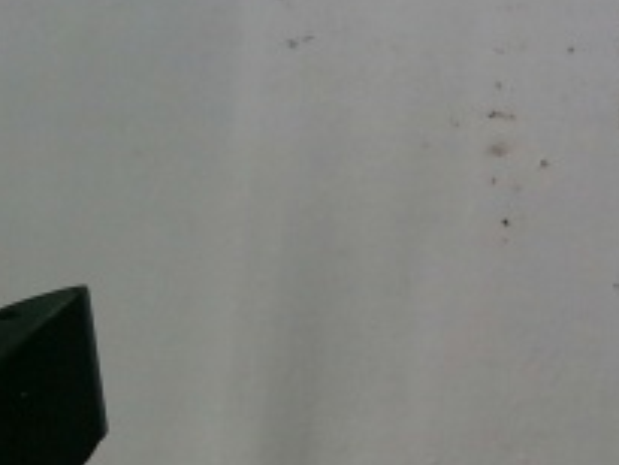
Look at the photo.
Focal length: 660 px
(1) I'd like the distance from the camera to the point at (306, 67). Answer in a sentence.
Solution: In this image, the depth of the point at (306, 67) is roughly 8 inches.
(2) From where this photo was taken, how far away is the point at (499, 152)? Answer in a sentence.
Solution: In camera coordinates, the point at (499, 152) has a depth of 8 inches.
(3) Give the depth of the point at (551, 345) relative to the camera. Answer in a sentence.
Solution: The depth of the point at (551, 345) is 8 inches.
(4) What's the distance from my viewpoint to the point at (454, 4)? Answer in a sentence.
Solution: The point at (454, 4) is at a depth of 8 inches.
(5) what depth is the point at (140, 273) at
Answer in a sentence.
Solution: Looking through the camera, the point at (140, 273) is about 8 inches away.
